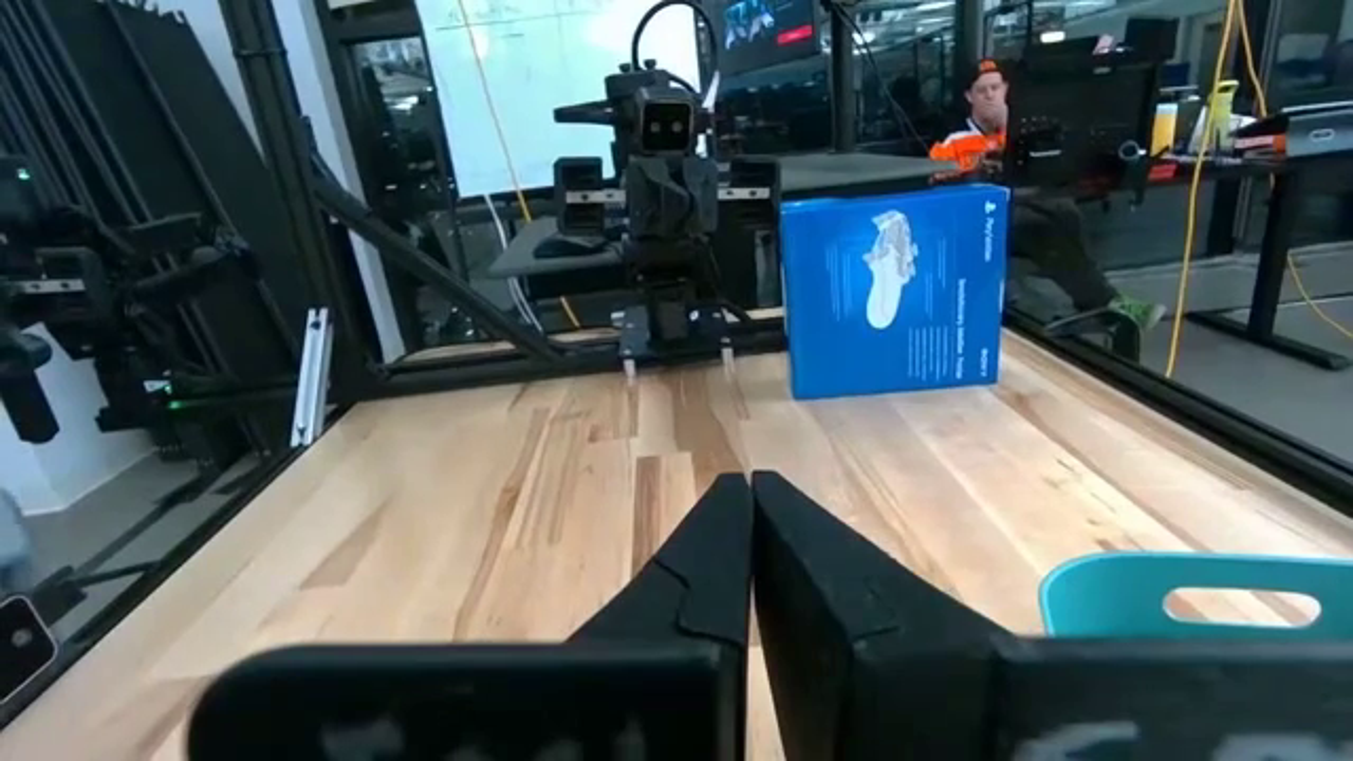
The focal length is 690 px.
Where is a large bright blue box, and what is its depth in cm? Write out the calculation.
Position in the image: (895, 256)
Edge pixels: (784, 300), (1004, 282)
Span in the image = √((1004 − 784)² + (300 − 282)²) = 221 px
Real span ≈ 18.5 cm
Distance = focal length × real span / span in the image = 690 × 18.5 / 221 = 57.8 cm
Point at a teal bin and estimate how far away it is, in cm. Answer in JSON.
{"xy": [1106, 590], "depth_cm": 25.1}
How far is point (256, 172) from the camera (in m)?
2.954
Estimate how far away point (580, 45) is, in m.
2.831
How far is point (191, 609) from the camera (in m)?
0.419
